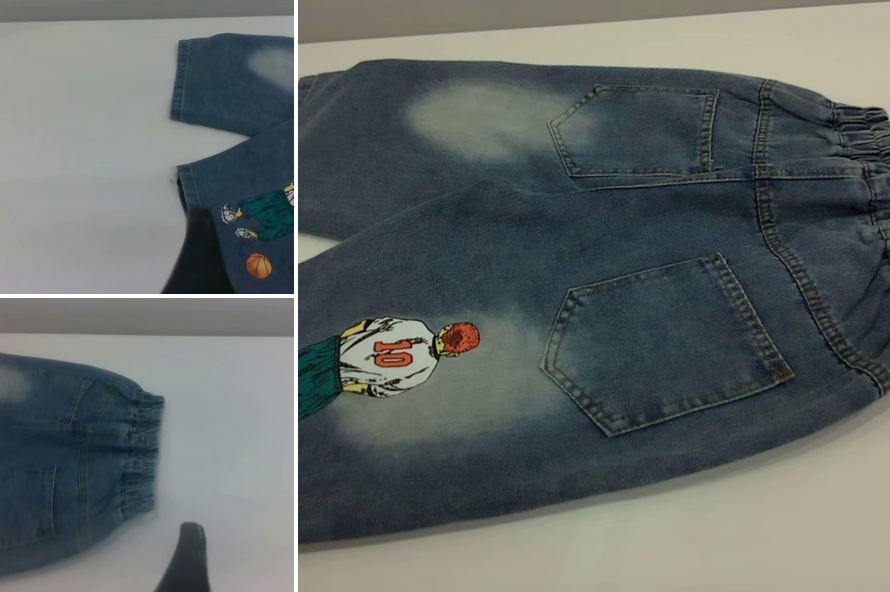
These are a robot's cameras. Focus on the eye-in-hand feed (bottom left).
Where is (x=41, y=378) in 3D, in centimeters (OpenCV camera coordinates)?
(-17.2, -10.9, 62.1)

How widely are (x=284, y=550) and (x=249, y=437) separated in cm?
17.8

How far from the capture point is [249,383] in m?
0.635

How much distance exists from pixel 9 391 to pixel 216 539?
0.393m

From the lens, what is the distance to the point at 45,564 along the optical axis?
1.493ft

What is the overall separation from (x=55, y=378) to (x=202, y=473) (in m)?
0.289

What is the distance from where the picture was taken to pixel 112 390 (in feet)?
2.001

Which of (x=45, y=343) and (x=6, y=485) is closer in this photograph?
(x=6, y=485)

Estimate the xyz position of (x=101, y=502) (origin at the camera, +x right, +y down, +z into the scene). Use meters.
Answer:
(-0.059, 0.075, 0.487)

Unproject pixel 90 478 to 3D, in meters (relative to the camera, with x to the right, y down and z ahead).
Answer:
(-0.076, 0.045, 0.505)

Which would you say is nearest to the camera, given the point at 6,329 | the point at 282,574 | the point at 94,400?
the point at 282,574

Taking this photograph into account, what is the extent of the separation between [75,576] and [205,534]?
166 millimetres

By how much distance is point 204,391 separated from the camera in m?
0.627

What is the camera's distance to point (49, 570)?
452 millimetres

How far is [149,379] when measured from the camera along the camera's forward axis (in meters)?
0.653

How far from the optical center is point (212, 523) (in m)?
0.470

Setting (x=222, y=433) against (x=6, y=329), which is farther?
(x=6, y=329)

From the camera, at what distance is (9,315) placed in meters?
0.821

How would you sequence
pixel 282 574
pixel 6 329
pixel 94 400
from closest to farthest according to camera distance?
pixel 282 574 → pixel 94 400 → pixel 6 329

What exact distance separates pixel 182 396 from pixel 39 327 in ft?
1.333

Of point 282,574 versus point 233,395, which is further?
point 233,395

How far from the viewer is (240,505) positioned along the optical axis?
483 mm

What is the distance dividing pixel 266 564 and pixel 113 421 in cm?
29.1
